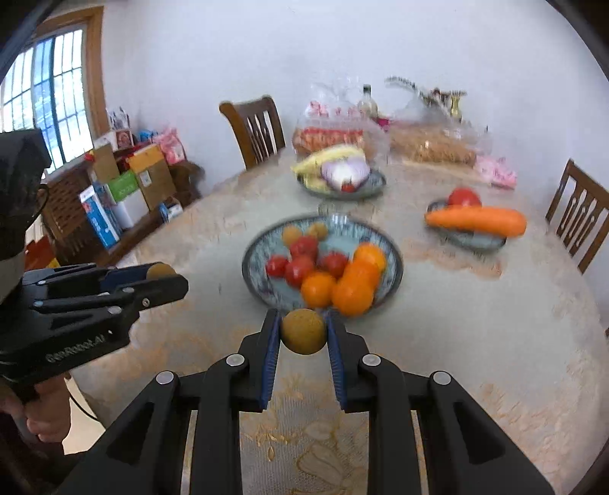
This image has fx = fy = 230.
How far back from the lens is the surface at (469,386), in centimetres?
14.1 cm.

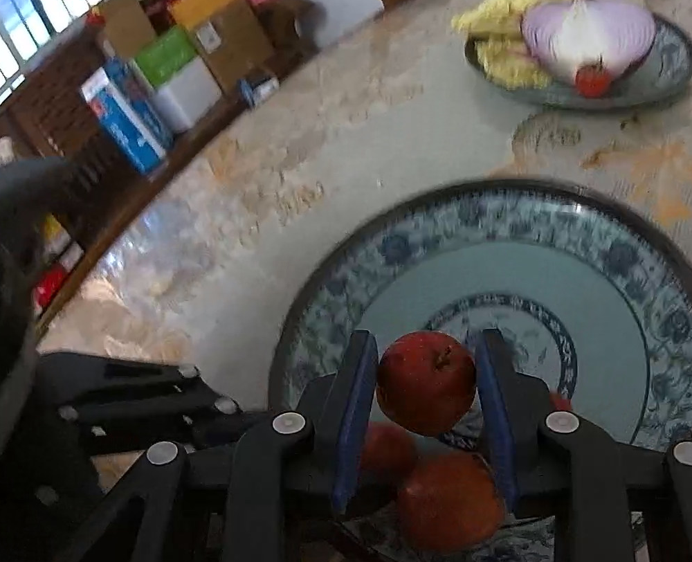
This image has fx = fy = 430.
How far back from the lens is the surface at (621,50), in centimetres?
17.6 cm.

